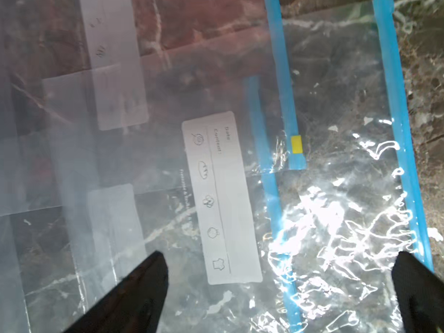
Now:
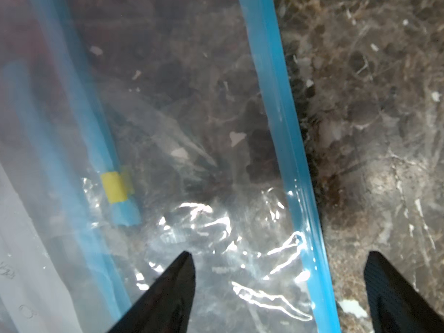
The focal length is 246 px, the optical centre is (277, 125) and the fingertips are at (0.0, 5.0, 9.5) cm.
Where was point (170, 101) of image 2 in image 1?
[332, 99]
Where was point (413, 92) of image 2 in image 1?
out of view
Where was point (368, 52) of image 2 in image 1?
[441, 78]
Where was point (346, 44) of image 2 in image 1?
[429, 74]
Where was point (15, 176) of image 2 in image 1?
[236, 137]
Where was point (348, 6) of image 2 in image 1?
[431, 56]
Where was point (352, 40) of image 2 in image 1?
[433, 72]
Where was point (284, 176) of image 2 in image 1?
[396, 139]
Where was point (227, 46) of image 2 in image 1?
[367, 71]
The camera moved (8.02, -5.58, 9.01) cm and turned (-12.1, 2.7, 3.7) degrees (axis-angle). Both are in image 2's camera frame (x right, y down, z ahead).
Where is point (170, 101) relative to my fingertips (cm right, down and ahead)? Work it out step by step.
Match in image 1: (332, 99)
Lens distortion: small
With the camera's turn undone = (332, 99) rotated by (12.1, -2.7, -3.7) degrees = (319, 42)
Disparity in x = 319 − 170 = 149 px
Pixels from centre = 319 − 277 = 42 px
Depth = (focal length × move right − pixels from centre × move ahead) ÷ disparity = (246 × 8.02 − 42 × 9.01) ÷ 149 = (1972.92 − 378.42) ÷ 149 = 1594.5 ÷ 149 = 10.7 cm
Right of the camera = (x − centre x) × depth ÷ focal length = (170 − 277) × 10.7 ÷ 246 = -4.7 cm
Down from the camera = (y − centre y) × depth ÷ focal length = (101 − 125) × 10.7 ÷ 246 = -1.0 cm
Offset = (right, down, depth) − fingertips = (-4.7, -1.0, 10.7) − (0.0, 5.0, 9.5) = (-4.7, -6.0, 1.2) cm
Between the fingers? no
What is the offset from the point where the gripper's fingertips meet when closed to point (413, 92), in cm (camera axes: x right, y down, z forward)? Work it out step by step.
Match in image 1: out of view, so can't triangulate
Estimated depth ≈ 9.6 cm
Right of the camera = (x − centre x) × depth ÷ focal length = (413 − 277) × 9.6 ÷ 246 = 5.3 cm
Down from the camera = (y − centre y) × depth ÷ focal length = (92 − 125) × 9.6 ÷ 246 = -1.3 cm
Offset = (right, down, depth) − fingertips = (5.3, -1.3, 9.6) − (0.0, 5.0, 9.5) = (5.3, -6.3, 0.1) cm
Between the fingers? no
